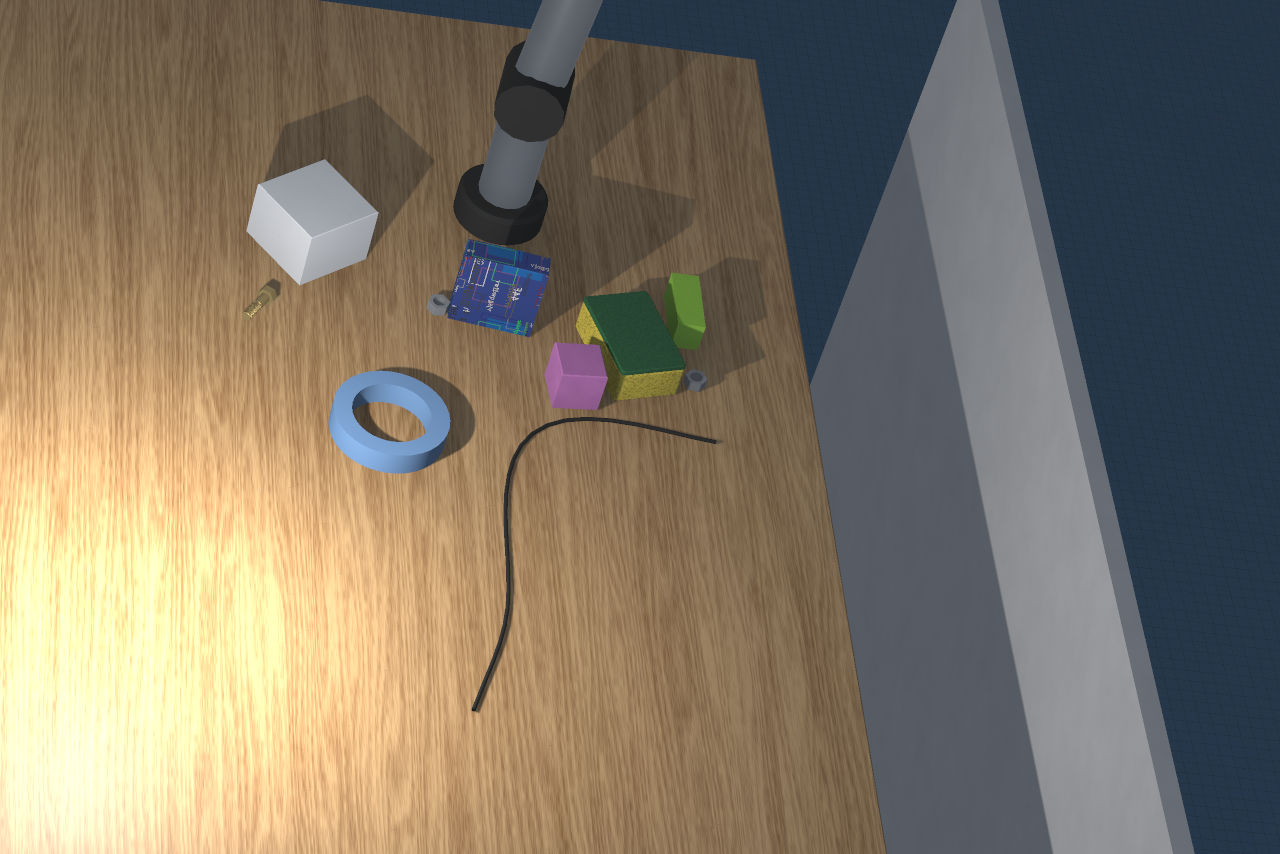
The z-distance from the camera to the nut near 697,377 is 13.6ft.
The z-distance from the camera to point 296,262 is 13.5ft.
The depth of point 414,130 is 14.2ft.
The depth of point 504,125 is 13.6ft.
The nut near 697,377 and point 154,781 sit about 2.6ft from each other.
